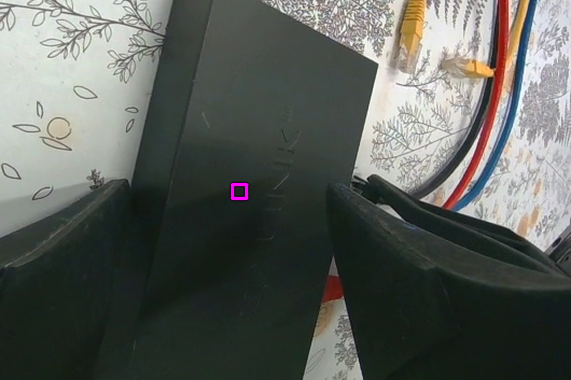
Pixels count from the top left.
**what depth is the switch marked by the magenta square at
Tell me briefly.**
About 15.5 cm from the camera.

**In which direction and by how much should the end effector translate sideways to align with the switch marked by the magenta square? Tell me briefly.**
Should be 0.5 cm right.

